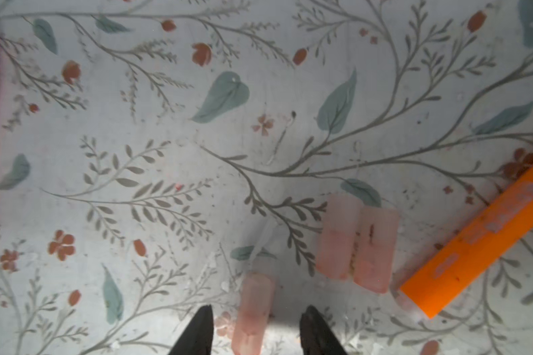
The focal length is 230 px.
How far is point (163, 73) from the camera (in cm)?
12.4
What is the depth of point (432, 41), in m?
0.110
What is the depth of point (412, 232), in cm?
11.2
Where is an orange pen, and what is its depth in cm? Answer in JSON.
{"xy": [492, 224], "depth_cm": 9.8}
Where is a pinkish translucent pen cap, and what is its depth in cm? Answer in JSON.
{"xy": [338, 263], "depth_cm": 10.7}
